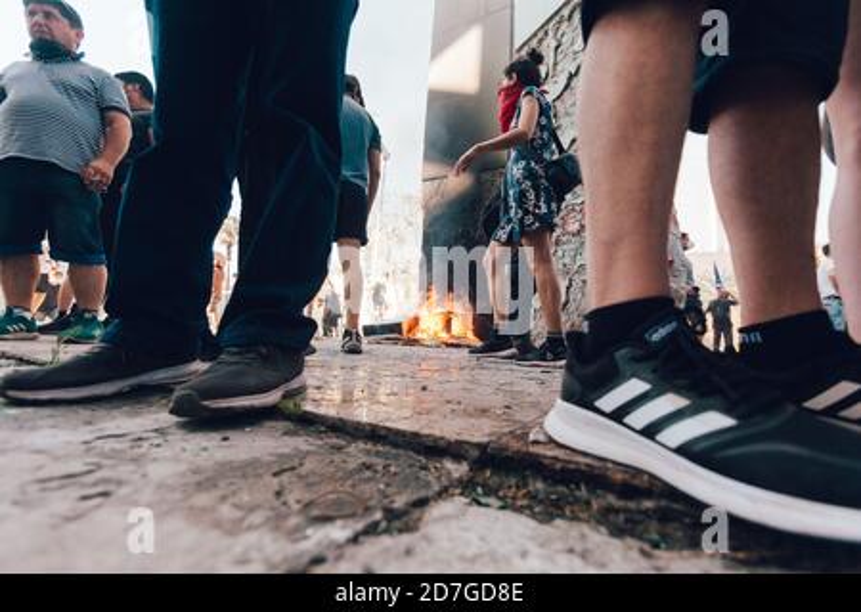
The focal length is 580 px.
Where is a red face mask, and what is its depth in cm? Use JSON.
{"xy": [507, 104], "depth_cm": 306.3}
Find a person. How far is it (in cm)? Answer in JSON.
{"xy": [527, 199], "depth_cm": 269.3}
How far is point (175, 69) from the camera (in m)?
1.167
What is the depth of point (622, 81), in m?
0.830
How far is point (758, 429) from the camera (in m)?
0.684
